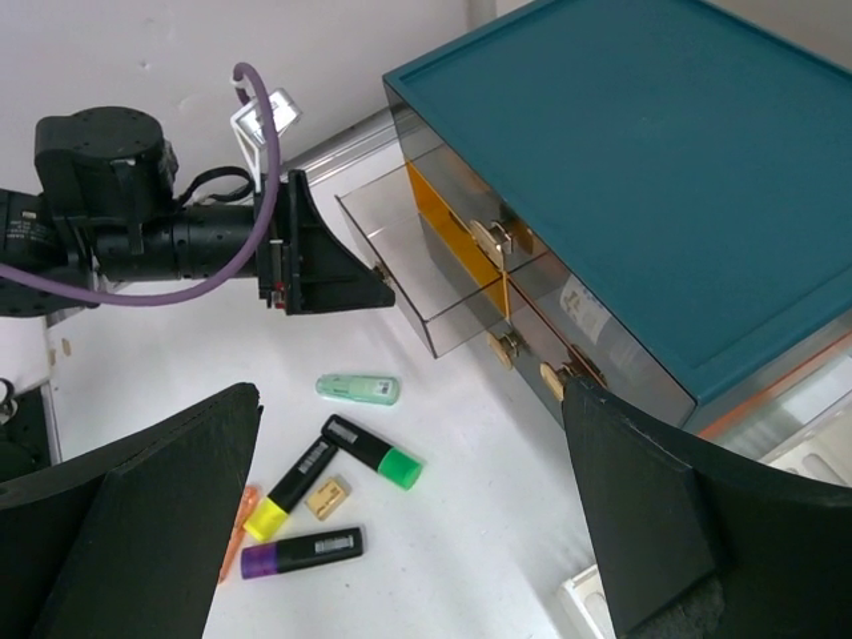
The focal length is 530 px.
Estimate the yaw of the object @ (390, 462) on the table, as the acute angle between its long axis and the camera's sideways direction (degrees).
34
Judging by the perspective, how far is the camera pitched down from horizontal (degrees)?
56
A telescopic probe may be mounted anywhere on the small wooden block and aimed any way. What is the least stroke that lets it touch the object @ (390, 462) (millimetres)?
26
